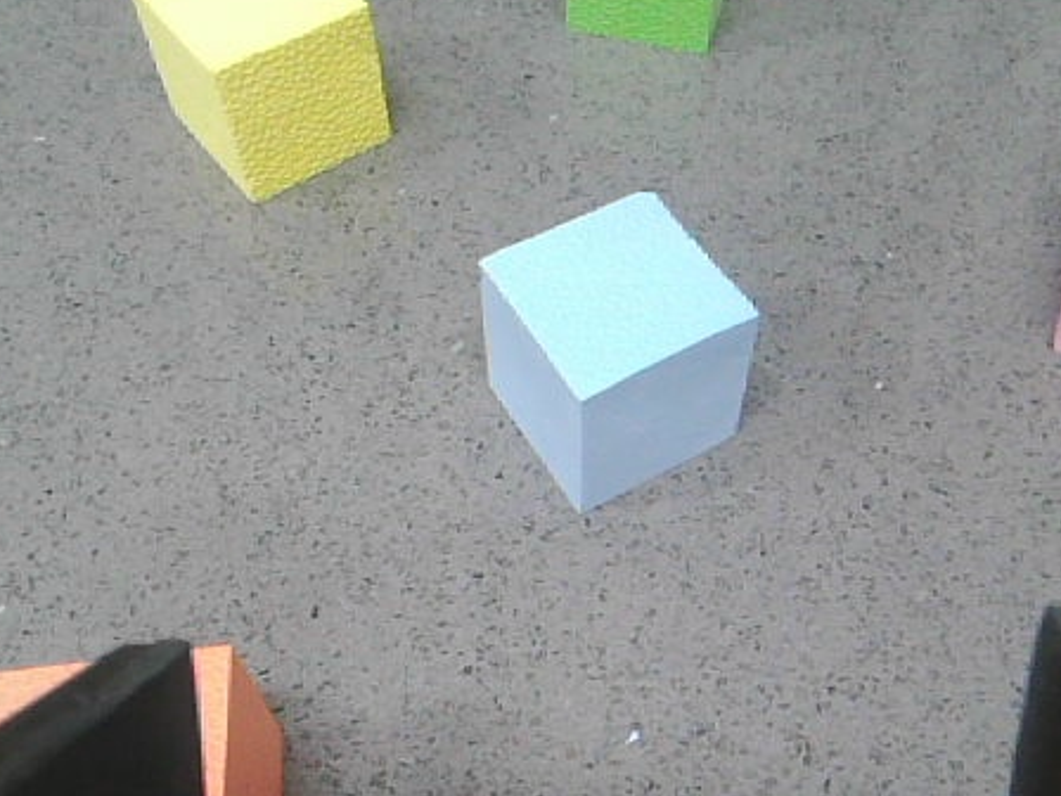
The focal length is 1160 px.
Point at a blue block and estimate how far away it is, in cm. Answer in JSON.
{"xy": [619, 335], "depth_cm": 32.0}
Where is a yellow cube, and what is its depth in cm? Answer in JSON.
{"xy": [261, 39], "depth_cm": 38.6}
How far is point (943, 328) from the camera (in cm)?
40.3
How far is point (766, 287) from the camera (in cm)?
41.2
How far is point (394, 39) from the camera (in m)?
0.481
